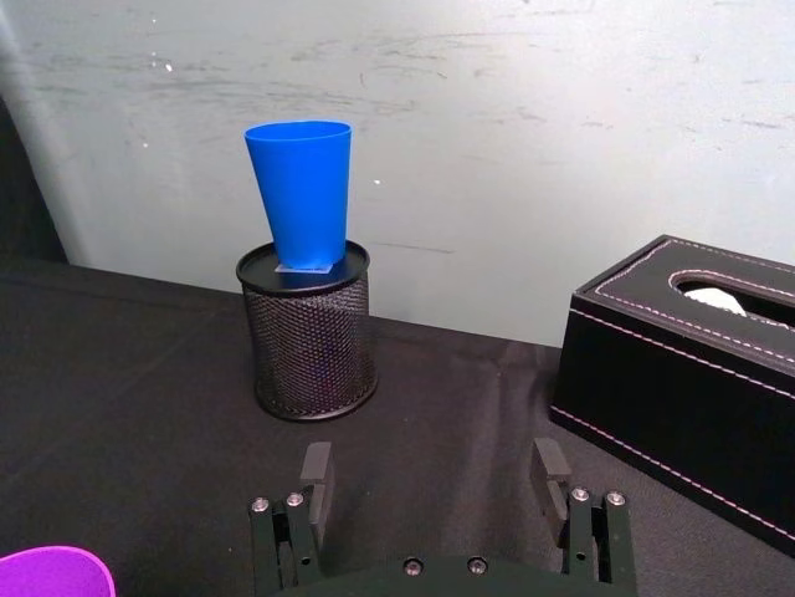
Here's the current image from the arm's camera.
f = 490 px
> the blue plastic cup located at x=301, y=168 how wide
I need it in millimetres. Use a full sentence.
Width-wise, the blue plastic cup located at x=301, y=168 comes in at 49 millimetres.
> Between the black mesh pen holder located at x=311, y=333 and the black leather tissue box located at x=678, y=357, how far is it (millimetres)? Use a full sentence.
Taking depth into account, the black leather tissue box located at x=678, y=357 and the black mesh pen holder located at x=311, y=333 are 198 millimetres apart.
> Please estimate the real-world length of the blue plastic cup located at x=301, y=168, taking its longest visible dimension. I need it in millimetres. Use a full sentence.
The physical length of the blue plastic cup located at x=301, y=168 comes to roughly 95 millimetres.
